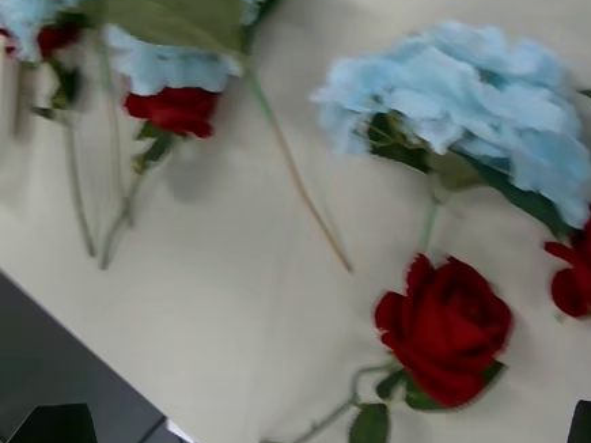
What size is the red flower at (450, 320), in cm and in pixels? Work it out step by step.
Physical span ~ 7.9 cm
Opposite edges: (405, 367), (488, 283)
Apparent span = sqrt((488 - 405)**2 + (367 - 283)**2) = 118 px
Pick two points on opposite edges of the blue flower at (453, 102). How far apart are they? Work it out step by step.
Physical span ~ 14.9 cm
Opposite edges: (334, 63), (584, 146)
Apparent span = sqrt((584 - 334)**2 + (146 - 63)**2) = 263 px
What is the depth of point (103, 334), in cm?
64.6
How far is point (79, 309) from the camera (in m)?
0.67
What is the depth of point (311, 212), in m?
0.45
